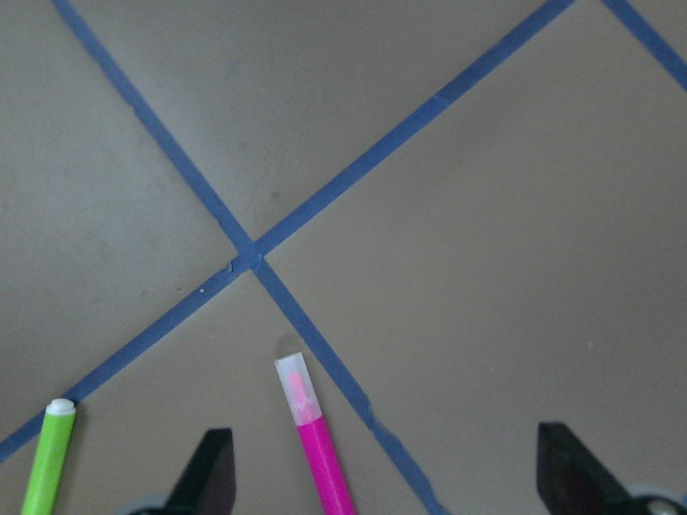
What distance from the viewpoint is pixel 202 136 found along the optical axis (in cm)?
29.1

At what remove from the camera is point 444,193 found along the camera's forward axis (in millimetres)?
270

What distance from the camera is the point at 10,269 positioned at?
0.995ft

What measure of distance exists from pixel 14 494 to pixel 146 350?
0.120 m

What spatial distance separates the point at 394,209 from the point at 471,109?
0.224ft

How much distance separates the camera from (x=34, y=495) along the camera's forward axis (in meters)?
0.279

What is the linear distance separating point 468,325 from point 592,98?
0.448 ft

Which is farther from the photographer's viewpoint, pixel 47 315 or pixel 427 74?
pixel 47 315

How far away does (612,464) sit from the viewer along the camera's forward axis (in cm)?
25.2

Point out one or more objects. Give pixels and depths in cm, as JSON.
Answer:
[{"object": "pink pen", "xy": [317, 444], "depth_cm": 26.1}]

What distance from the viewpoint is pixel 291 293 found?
0.915 ft

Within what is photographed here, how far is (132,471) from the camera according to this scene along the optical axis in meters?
0.286

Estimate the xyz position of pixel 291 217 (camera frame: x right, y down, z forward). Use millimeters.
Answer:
(-31, -23, 281)

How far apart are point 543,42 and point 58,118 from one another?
28.6cm

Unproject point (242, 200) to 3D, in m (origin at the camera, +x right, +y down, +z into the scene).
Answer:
(-0.059, -0.033, 0.286)

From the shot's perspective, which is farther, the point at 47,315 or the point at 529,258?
the point at 47,315

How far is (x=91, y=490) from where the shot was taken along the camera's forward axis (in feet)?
0.946

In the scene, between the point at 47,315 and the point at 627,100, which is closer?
the point at 627,100
